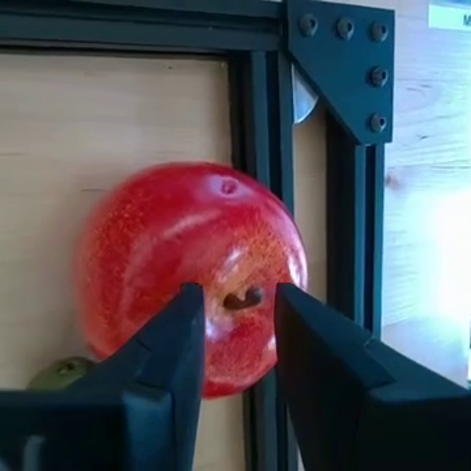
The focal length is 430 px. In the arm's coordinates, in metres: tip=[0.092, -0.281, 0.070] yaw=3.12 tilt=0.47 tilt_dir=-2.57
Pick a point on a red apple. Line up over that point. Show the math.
Red apple: pixel (190, 272)
Going straight down, the gripper lands at: (209, 294)
Gap right in the picture ≈ -0.005 m
Gap up in the picture ≈ 0.006 m
Picture right, in the arm's axes = (cos(yaw), sin(yaw)) = (cos(3.12), sin(3.12)) = (-1.000, 0.022)
Picture up, in the arm's axes = (-sin(yaw), cos(yaw)) = (-0.022, -1.000)
Move = gap right · picture right + gap up · picture up = -0.005 · (-1.000, 0.022) + 0.006 · (-0.022, -1.000) = (0.005, -0.006) m
Goal = tip + move = (0.092, -0.281) + (0.005, -0.006) = (0.097, -0.287) m
Distance to move = √(0.005² + (-0.006)²) = 0.008 m
Already lined up (within 0.02 m)? 0.008 < 0.02, so yes
